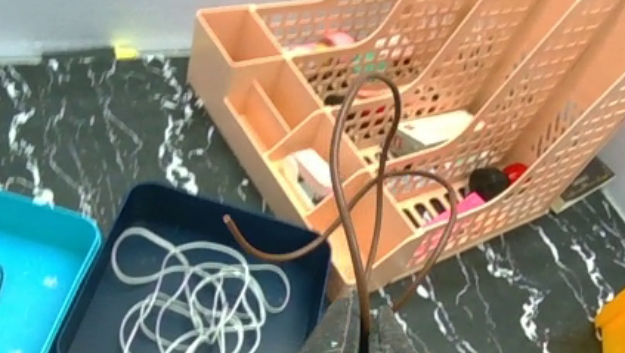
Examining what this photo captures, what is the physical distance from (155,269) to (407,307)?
0.241 meters

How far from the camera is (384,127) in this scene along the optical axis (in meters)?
0.742

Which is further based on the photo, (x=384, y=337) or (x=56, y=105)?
(x=56, y=105)

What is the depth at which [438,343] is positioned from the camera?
1.982 ft

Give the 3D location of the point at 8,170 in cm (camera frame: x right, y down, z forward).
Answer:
(-27.3, -0.4, 60.6)

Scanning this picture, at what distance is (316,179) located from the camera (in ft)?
2.034

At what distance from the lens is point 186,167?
0.665 meters

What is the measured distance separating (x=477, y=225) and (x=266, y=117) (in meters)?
0.247

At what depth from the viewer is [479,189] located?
736mm

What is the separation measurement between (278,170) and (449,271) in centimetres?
21.0

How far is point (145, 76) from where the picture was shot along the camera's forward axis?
735 millimetres

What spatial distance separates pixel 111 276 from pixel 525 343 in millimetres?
407

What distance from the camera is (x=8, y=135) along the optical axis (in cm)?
63.3

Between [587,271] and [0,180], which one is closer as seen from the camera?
[0,180]

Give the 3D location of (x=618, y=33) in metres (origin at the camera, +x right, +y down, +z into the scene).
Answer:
(0.308, -0.144, 0.628)

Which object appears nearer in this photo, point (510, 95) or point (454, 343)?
point (454, 343)

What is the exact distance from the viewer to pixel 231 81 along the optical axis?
0.666 meters
